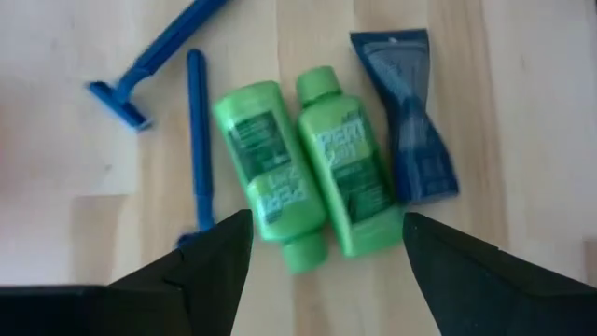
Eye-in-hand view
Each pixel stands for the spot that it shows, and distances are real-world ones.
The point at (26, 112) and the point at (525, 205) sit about 30.4 cm from each other.
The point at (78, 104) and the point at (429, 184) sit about 20.5 cm from each other.
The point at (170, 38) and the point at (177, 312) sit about 15.9 cm from each other.
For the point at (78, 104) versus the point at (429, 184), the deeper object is the point at (78, 104).
